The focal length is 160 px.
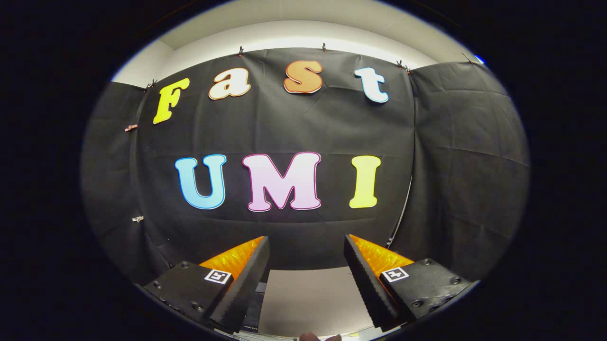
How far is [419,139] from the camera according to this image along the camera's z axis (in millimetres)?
696

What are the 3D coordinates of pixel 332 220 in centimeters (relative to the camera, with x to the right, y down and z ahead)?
(12.9, 25.9, 76.1)

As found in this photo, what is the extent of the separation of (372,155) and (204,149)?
854mm

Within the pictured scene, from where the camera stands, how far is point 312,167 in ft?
2.34

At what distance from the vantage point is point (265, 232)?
0.74 meters

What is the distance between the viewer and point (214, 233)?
2.322 ft

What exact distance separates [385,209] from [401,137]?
471 mm

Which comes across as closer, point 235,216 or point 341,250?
point 235,216

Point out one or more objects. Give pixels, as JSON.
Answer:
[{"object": "pale ceiling", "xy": [303, 10]}]

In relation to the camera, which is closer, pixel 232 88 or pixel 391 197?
pixel 232 88

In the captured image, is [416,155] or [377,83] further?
[416,155]

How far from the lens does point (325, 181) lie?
0.73m

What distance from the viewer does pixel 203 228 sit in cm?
69.7

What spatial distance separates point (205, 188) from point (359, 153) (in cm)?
80.6

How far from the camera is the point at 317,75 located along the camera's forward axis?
0.63 metres

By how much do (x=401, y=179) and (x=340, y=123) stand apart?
1.609 ft

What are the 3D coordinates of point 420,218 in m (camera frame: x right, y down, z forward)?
(0.654, 0.276, 0.690)

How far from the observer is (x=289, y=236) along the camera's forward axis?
2.462ft
